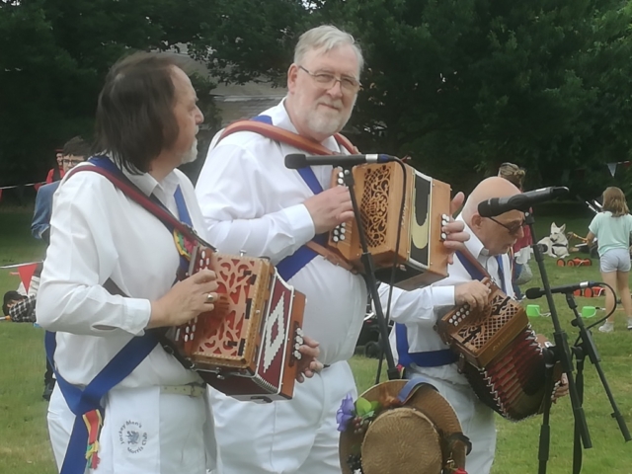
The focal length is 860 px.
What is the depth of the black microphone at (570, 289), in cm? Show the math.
Opposite edges: (525, 291), (604, 289)
Real span across the view ≈ 33.5 cm
Span in the image = √((604 − 525)² + (291 − 289)²) = 79 px
Distance from the camera = focal length × real span / span in the image = 860 × 33.5 / 79 = 364.7 cm
